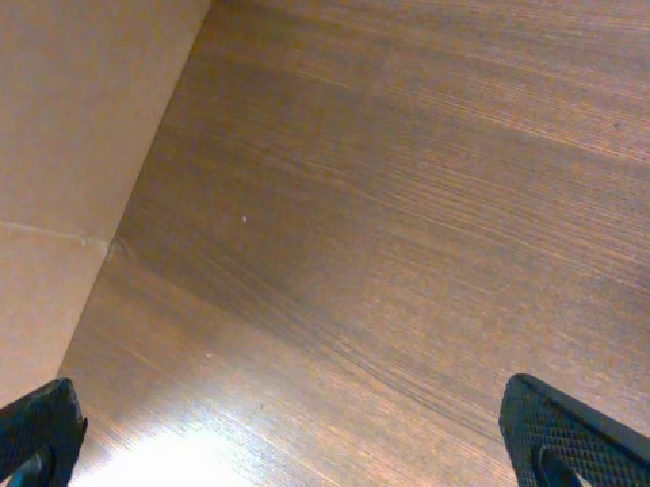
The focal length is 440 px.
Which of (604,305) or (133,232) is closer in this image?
(604,305)

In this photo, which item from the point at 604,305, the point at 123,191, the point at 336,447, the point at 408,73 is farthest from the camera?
the point at 123,191

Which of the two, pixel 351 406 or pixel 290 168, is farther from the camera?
pixel 290 168

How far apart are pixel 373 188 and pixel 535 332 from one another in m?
0.200

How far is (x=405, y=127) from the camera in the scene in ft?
1.499

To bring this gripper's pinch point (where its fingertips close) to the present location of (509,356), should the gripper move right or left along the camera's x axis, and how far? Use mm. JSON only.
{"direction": "right", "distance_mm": 169}

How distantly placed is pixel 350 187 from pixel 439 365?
0.646ft

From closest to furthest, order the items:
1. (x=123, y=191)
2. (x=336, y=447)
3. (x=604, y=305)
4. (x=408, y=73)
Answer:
(x=604, y=305), (x=336, y=447), (x=408, y=73), (x=123, y=191)

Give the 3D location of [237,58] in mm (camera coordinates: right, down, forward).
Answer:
(-108, -227, 534)

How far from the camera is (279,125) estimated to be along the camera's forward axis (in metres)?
0.502

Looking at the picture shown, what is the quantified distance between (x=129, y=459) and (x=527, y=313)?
46.4 centimetres

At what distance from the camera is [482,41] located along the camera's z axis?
446 millimetres

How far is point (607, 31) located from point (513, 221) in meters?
0.191

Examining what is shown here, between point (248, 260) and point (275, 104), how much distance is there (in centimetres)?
18.3

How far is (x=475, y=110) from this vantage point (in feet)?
1.437

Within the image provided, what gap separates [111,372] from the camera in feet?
1.726

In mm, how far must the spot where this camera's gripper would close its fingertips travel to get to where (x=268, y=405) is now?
390

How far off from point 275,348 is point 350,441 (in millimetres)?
118

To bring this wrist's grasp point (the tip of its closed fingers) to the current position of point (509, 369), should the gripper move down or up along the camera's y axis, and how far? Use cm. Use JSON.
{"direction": "down", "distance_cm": 7.7}

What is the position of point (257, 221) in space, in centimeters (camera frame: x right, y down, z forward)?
(-7.6, -2.5, 49.2)

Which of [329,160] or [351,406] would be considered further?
[329,160]

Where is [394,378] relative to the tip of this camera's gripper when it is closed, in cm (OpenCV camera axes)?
(7.3, 9.4, 32.8)

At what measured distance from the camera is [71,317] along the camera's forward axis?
1.778ft

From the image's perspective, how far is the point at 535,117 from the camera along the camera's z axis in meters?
0.420

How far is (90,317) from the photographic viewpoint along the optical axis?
0.549m

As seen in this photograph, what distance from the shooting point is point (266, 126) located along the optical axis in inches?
20.00

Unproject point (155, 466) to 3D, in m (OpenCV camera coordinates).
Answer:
(-0.195, 0.256, 0.489)
